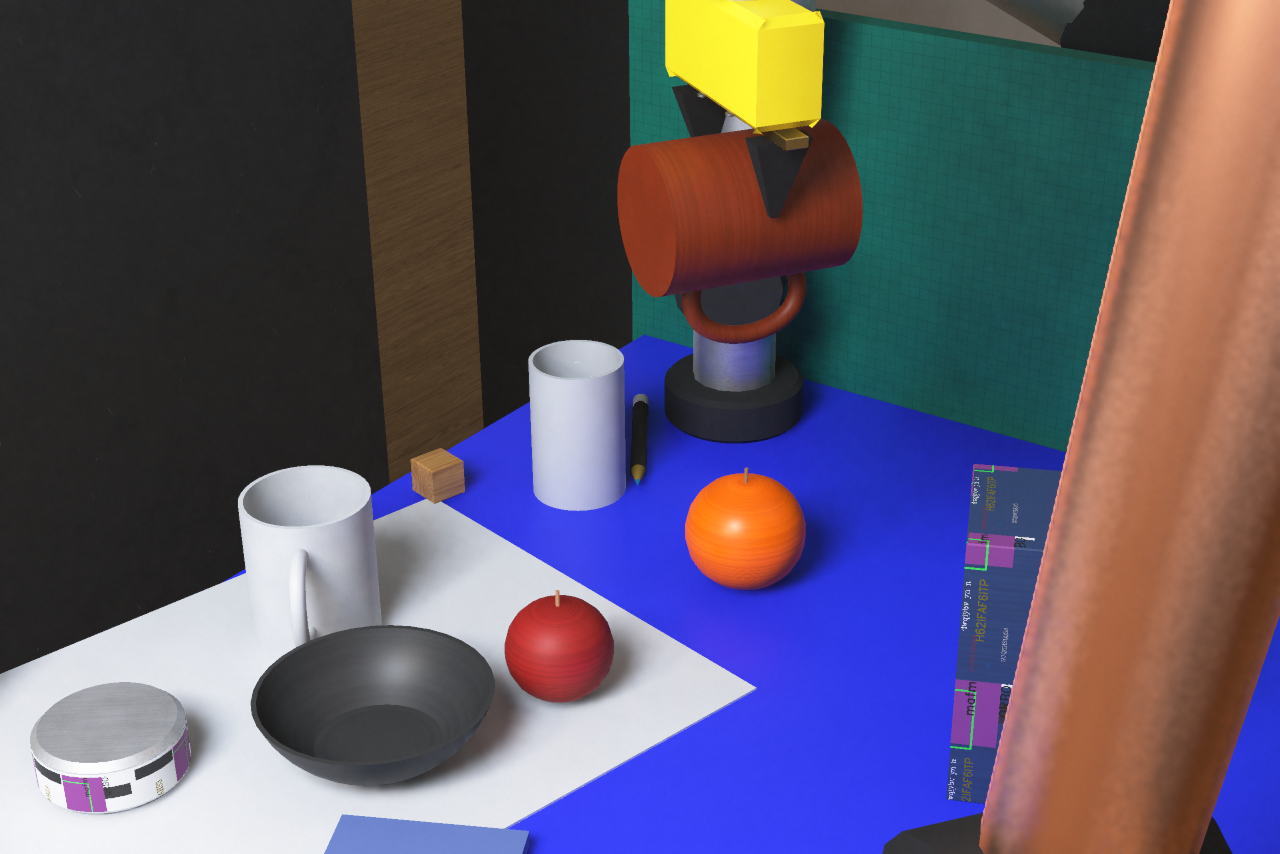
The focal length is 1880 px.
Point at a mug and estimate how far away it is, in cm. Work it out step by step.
Position in the image: (308, 561)
Opposite edges: (300, 466), (321, 636)
Size in the image = sqrt((321 - 300)^2 + (636 - 466)^2) = 171 px
Real size: about 11.2 cm
Distance = focal length * real size / size in the image = 1880 * 11.2 / 171 = 123.1 cm
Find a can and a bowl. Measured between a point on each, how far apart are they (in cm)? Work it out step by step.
Can: pixel (110, 748), depth: about 103.2 cm
Bowl: pixel (373, 703), depth: about 111.9 cm
Gap in the image plane: about 13.3 cm
Depth gap = 111.9 - 103.2 = 8.7 cm
Total distance = sqrt(gap in the image plane^2 + depth gap^2) = sqrt(13.3^2 + 8.7^2) = 15.9 cm
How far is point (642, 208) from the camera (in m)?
0.959
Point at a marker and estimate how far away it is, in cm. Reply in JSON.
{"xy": [639, 437], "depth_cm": 141.3}
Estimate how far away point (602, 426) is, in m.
1.315
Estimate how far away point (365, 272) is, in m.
1.802
